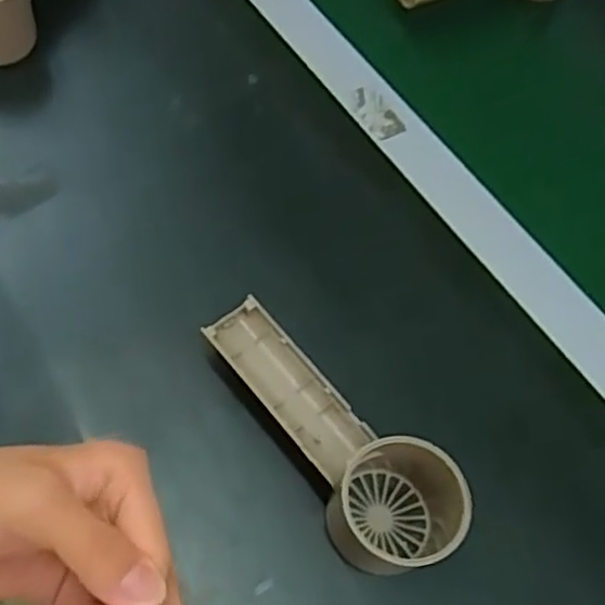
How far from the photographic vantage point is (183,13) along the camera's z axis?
0.508 m

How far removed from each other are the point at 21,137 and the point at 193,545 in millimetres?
279

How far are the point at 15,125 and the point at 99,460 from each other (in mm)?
288

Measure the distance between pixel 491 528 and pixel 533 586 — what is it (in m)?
0.033

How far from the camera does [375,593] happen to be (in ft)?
1.162

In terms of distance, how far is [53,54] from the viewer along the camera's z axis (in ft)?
1.568

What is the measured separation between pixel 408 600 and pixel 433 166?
0.271 metres

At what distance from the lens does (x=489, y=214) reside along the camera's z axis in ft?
1.542

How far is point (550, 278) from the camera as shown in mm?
449

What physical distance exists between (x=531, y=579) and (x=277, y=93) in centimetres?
33.2

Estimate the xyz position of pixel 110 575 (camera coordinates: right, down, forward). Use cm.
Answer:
(-6.2, 8.8, 21.7)

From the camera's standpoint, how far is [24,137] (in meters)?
0.444

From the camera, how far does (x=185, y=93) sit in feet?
1.550

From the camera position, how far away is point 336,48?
521 mm

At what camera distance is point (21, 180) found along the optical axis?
1.402 ft

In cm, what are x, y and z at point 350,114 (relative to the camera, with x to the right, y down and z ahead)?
(3.0, -12.6, 49.2)

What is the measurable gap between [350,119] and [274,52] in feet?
0.241

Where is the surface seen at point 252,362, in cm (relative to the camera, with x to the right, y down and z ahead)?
(-2.8, 3.2, 37.2)
